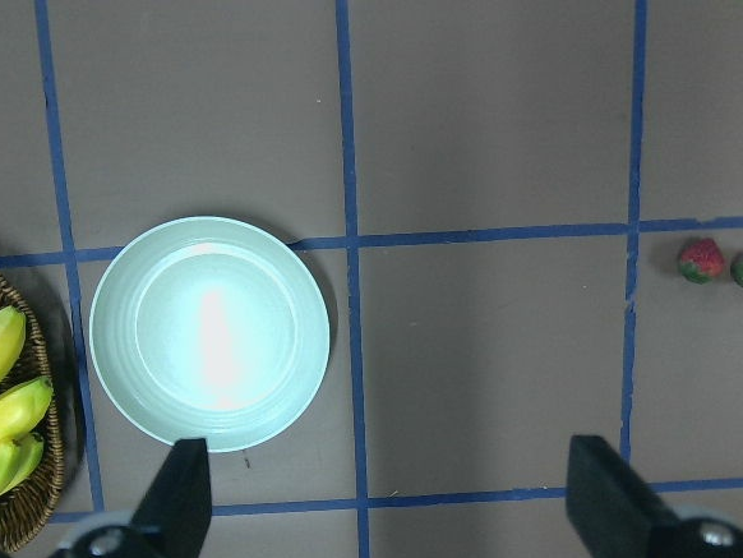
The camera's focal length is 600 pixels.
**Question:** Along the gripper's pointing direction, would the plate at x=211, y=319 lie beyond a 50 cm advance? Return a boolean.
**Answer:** False

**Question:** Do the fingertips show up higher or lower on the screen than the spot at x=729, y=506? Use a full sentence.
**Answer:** In the frame, the fingertips appear higher than the spot at x=729, y=506.

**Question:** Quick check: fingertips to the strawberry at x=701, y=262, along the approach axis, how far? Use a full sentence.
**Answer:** Along where the gripper points, the separation between its tips and the strawberry at x=701, y=262 is 33.9 cm.

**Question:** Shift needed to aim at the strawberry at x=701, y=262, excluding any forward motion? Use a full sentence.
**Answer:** Lining up the fingers on the strawberry at x=701, y=262 means moving them 27.1 cm to the right and 0.5 cm up.

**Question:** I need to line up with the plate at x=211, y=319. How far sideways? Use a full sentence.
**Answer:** Lining my fingers up with the plate at x=211, y=319 takes a sideways move of 13.2 cm to the left.

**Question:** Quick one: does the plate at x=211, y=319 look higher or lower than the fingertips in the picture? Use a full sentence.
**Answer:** In the picture, the plate at x=211, y=319 appears higher than the fingertips.

